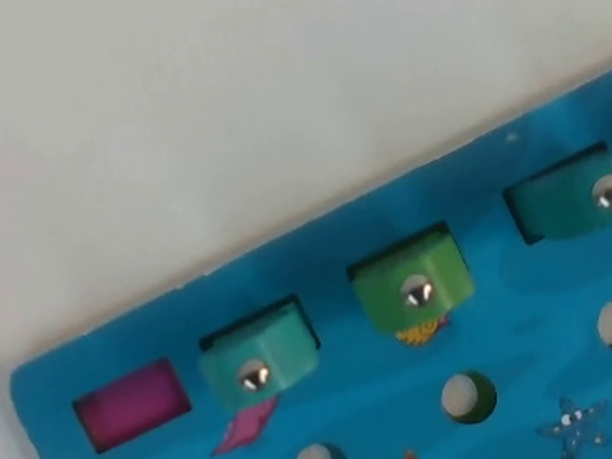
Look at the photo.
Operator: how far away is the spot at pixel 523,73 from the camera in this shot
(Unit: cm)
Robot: 22.7 cm.
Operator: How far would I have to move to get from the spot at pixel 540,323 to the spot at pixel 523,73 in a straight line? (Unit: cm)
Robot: 5.7 cm.
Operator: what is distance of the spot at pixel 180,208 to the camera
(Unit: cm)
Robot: 23.3 cm.
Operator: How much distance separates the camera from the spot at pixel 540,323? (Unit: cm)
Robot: 22.7 cm.
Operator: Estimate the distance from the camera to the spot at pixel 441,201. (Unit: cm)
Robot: 22.2 cm.
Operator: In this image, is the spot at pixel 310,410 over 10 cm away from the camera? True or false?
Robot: True.
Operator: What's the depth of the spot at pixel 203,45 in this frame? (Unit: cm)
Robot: 23.1 cm.
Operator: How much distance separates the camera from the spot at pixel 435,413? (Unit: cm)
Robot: 22.8 cm.
